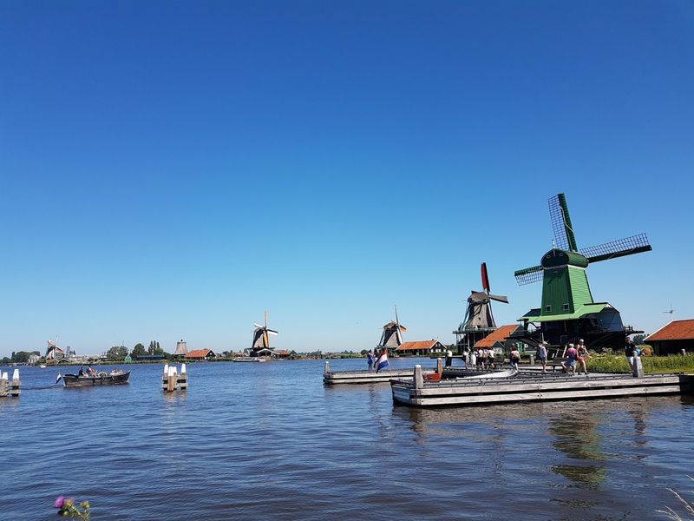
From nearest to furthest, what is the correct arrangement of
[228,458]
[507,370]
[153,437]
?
[228,458] < [153,437] < [507,370]

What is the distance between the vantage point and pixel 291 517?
1023 centimetres

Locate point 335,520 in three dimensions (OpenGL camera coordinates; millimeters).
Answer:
(-239, -5310, -9914)

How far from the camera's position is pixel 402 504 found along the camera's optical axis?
10.6 meters

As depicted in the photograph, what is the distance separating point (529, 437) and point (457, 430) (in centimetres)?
287

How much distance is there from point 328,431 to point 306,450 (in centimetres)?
387

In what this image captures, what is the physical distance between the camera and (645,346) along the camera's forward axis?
4753 cm

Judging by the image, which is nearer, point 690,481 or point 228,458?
point 690,481

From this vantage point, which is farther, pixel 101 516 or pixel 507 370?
pixel 507 370

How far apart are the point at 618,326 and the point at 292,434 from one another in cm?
4210

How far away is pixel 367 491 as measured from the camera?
459 inches

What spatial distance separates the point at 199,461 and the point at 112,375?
47.9m

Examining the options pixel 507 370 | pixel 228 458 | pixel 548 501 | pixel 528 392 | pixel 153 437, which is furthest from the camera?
pixel 507 370

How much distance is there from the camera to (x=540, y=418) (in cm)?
2055

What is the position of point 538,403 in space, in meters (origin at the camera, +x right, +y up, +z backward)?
(9.91, -7.40, -25.14)

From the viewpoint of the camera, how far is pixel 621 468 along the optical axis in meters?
12.7

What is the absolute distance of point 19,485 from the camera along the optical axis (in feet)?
45.0

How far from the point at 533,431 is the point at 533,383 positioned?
8.16 meters

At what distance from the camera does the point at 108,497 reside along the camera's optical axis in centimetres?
1222

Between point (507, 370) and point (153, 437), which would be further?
point (507, 370)

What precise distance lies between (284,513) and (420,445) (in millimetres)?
7302

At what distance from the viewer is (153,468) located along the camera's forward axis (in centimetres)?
1505

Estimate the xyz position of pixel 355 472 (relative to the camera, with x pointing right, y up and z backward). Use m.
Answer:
(0.23, -5.90, -13.49)
